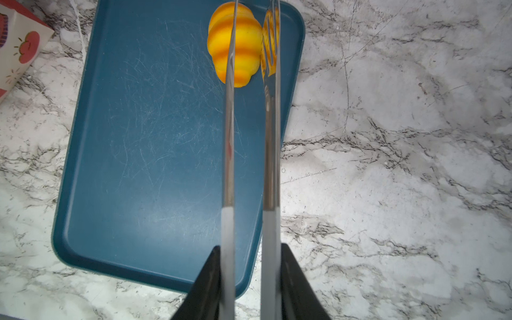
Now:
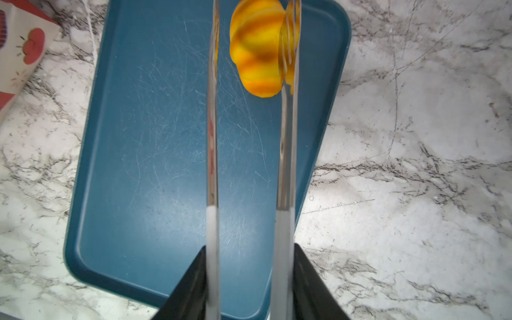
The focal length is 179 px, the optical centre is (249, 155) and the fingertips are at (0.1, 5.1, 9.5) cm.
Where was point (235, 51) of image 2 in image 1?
[212, 46]
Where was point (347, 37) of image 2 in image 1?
[302, 33]
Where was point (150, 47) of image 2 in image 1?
[135, 44]
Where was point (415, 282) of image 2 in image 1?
[376, 239]
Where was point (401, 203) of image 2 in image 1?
[358, 170]
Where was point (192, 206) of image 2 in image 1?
[177, 184]
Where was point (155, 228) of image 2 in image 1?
[142, 207]
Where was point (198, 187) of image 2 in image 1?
[182, 166]
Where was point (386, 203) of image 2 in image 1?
[346, 171]
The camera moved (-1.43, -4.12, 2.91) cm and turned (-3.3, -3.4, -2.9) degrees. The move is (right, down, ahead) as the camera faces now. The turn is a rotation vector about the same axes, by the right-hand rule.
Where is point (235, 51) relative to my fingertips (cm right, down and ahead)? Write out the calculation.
Match in image 1: (212, 46)
Lens distortion: small, but non-square pixels can throw off triangulation
Estimated depth ≈ 15.9 cm
Right of the camera ≈ -1.2 cm
Down from the camera ≈ -8.6 cm
From the fingertips = (right, down, depth) - fingertips = (-1.2, -8.6, 15.9) - (0.1, 5.1, 9.5) = (-1.3, -13.7, 6.4) cm
Between the fingers? no
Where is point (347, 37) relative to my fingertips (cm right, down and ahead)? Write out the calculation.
Match in image 1: (302, 33)
Lens distortion: small
Without the rotation = (302, 33) rotated by (3.3, 3.4, 2.9) degrees = (323, 18)
Parallax in x = 323 - 347 = -24 px
Pixels from centre = 323 - 249 = 74 px
Depth = (focal length * move right - pixels from centre * move ahead) / parallax = (179 * (-1.43) - 74 * 2.91) / (-24) = (-255.97 - 215.34) / (-24) = -471.31 / (-24) = 19.6 cm
Right of the camera ≈ 10.8 cm
Down from the camera ≈ -12.1 cm
From the fingertips = (right, down, depth) - fingertips = (10.8, -12.1, 19.6) - (0.1, 5.1, 9.5) = (10.7, -17.2, 10.1) cm
Between the fingers? no
